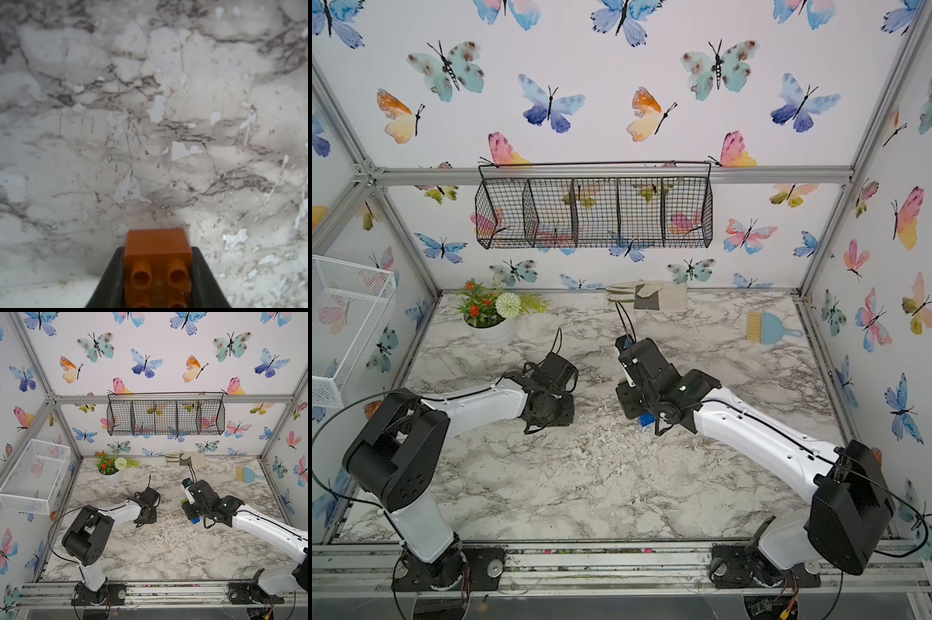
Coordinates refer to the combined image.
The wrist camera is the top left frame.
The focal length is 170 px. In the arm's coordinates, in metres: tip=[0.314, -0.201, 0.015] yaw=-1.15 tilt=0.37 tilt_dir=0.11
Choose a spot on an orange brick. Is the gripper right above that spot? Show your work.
Orange brick: at (158, 253)
Spot straight below the gripper: (153, 254)
Gap right in the picture ≈ 0.000 m
Gap up in the picture ≈ 0.011 m
Picture right, in the arm's axes = (cos(yaw), sin(yaw)) = (cos(-1.15), sin(-1.15)) = (0.408, -0.913)
Picture up, in the arm's axes = (-sin(yaw), cos(yaw)) = (0.913, 0.408)
Move = gap right * picture right + gap up * picture up = 0.000 * (0.408, -0.913) + 0.011 * (0.913, 0.408) = (0.010, 0.004) m
New position = tip + move = (0.314, -0.201) + (0.010, 0.004) = (0.324, -0.197) m
Length of the move = sqrt(0.010^2 + 0.004^2) = 0.011 m
Lined up (within 0.02 m)? 0.011 < 0.02, so yes
